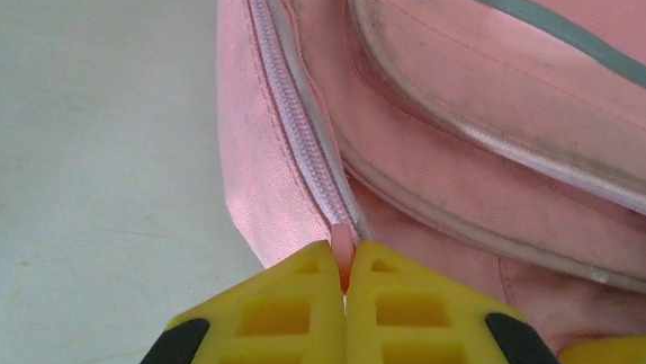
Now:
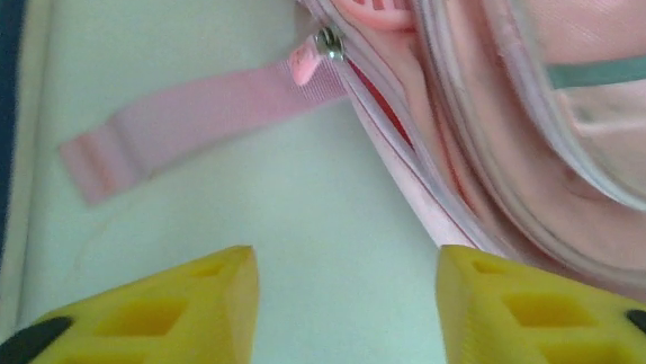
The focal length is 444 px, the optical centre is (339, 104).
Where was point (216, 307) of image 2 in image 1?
on the gripper
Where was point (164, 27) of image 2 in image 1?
out of view
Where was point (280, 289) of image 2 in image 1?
[88, 124]
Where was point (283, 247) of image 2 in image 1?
[109, 90]
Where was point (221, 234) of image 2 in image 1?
[59, 54]
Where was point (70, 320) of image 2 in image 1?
on the gripper
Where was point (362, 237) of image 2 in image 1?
[187, 117]
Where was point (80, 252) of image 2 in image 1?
out of view
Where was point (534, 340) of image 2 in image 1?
on the gripper
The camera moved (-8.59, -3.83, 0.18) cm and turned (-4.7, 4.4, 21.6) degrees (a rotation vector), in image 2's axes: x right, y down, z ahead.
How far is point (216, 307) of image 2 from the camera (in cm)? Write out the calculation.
Same point in image 1: it moves with the camera, so can't triangulate
Estimated depth: about 6.8 cm
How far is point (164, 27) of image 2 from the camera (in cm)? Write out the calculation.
Same point in image 1: out of view, so can't triangulate
Estimated depth: about 18.0 cm
